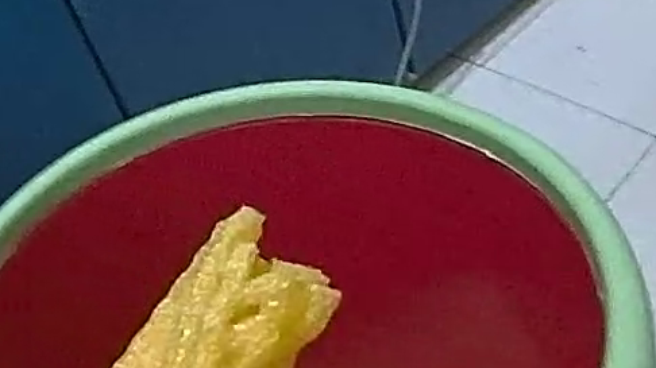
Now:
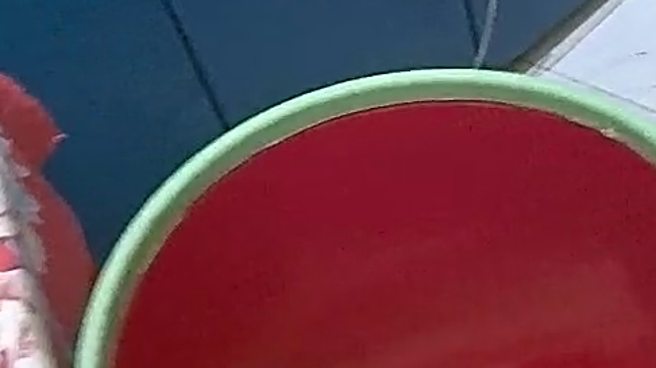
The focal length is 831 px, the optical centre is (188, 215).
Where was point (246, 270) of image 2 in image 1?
[93, 303]
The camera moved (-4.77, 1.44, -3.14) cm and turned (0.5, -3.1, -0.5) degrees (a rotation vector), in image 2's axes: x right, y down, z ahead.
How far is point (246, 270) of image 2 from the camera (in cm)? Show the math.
In image 1: (93, 303)
Lens distortion: small
Corrected for the turn = (93, 303) rotated by (-0.5, 3.1, 0.5) degrees = (137, 309)
Disparity in x = 137 - 246 = -109 px
Pixels from centre = 137 - 188 = -51 px
Depth = (focal length * move right - pixels from centre * move ahead) / disparity = (831 * (-4.77) - (-51) * (-3.14)) / (-109) = (-3963.87 - 160.14) / (-109) = -4124.01 / (-109) = 37.8 cm
